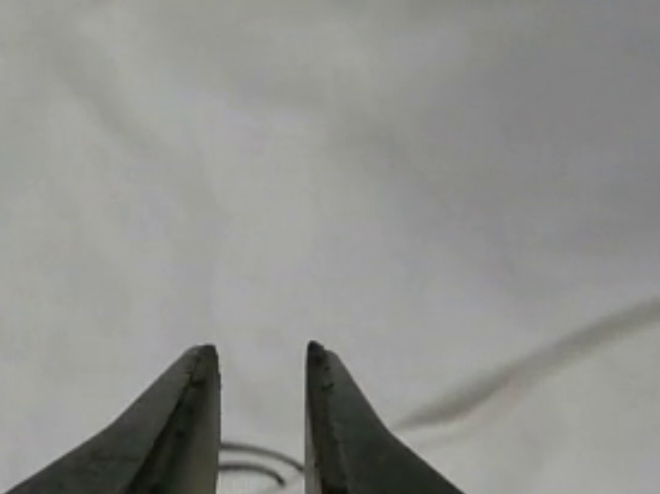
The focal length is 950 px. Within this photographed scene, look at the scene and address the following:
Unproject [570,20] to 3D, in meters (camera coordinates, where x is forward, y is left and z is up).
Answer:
(0.212, -0.053, 0.050)

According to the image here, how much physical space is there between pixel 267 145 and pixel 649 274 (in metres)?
0.100

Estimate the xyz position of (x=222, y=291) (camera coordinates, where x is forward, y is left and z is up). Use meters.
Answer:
(0.240, 0.028, -0.011)

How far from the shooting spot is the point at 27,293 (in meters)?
0.240

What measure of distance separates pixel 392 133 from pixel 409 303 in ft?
0.148

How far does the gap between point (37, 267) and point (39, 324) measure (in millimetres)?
17

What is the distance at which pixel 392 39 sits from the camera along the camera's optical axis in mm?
214

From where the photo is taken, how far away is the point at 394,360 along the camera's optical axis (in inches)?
9.72

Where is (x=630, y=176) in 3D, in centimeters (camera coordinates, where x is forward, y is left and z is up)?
(22.6, -7.1, 1.7)

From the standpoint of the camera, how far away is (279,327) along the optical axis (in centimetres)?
24.3

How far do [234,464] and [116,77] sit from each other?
0.111 m

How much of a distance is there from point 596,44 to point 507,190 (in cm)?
3.9

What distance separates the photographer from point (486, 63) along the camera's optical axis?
0.708 ft

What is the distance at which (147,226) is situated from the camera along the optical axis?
0.763 feet

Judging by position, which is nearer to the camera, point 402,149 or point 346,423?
point 346,423

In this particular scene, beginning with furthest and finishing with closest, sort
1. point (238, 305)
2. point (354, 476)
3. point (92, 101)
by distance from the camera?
point (238, 305) → point (92, 101) → point (354, 476)

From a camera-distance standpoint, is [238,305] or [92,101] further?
[238,305]

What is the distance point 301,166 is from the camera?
226 mm

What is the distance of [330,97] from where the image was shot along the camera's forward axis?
8.62 inches

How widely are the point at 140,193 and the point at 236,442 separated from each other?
2.97 inches

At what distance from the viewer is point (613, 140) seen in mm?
223

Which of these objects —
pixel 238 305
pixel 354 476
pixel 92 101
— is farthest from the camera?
pixel 238 305

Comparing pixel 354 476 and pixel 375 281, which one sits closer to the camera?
pixel 354 476
